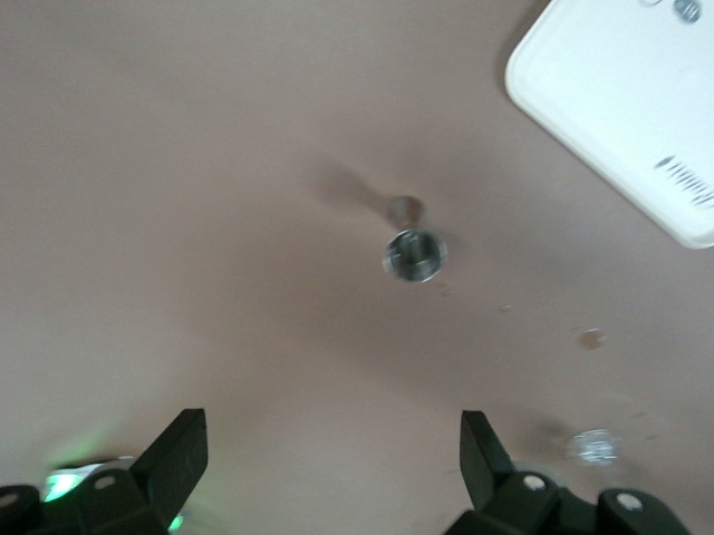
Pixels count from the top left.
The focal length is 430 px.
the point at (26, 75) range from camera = 0.398 meters
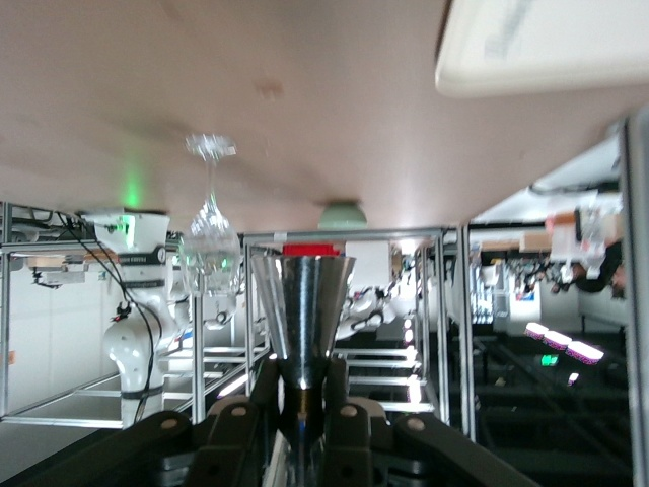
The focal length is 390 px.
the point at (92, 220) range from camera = 1.061 meters
